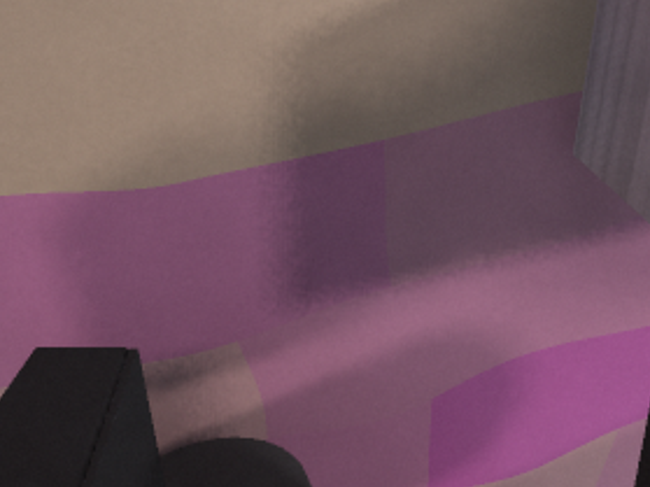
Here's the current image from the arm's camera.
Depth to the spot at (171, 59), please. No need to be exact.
10 centimeters
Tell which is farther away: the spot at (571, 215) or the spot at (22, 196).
the spot at (571, 215)
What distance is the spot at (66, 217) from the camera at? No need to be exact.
10 centimeters
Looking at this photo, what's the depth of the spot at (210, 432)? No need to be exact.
13 centimeters
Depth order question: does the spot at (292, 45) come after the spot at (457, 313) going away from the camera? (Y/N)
N
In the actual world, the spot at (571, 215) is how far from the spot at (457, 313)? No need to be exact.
2 centimeters
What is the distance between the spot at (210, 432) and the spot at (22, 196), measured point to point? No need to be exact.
4 centimeters
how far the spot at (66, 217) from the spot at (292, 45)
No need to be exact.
3 centimeters
